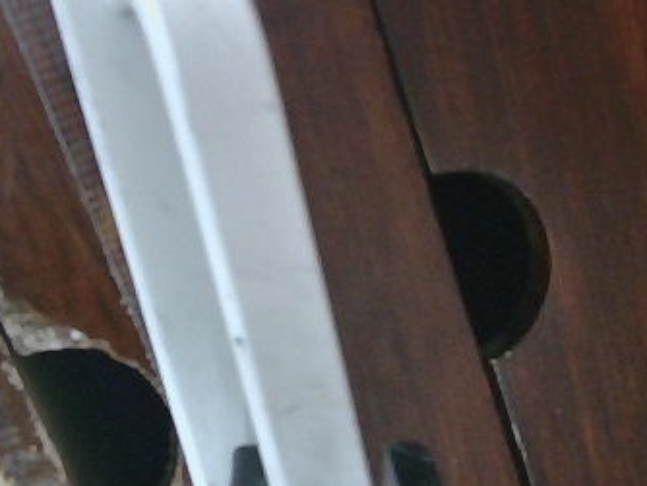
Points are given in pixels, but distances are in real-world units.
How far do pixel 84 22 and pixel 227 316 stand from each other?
50mm

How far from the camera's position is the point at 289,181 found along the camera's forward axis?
12.3 cm

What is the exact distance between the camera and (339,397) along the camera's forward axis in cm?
13.0

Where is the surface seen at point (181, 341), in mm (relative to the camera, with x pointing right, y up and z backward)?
(-23, -16, -147)

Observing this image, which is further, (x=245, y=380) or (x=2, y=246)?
(x=2, y=246)

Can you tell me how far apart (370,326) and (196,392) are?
0.123ft

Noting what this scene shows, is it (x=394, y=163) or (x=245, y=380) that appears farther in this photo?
(x=394, y=163)

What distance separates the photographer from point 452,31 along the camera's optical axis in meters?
0.167

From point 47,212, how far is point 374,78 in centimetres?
6.2

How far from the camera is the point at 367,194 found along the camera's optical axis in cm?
16.5

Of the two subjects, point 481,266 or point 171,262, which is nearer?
point 171,262

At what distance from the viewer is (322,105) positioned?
16.1 centimetres

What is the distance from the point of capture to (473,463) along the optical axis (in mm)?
180

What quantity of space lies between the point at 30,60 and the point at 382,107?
0.201ft

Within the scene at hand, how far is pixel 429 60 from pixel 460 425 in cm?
7.0

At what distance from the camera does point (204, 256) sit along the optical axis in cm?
14.5

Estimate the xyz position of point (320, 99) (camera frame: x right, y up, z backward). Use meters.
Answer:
(-0.001, 0.025, -0.160)

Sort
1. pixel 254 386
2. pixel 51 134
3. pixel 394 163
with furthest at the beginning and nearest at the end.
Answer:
pixel 394 163 → pixel 51 134 → pixel 254 386

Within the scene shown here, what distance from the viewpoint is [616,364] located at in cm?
18.8

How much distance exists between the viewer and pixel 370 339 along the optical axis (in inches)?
6.69

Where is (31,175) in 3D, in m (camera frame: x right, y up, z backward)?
(-0.048, 0.011, -0.146)

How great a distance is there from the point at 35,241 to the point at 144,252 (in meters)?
0.020

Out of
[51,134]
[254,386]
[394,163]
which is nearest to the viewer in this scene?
[254,386]
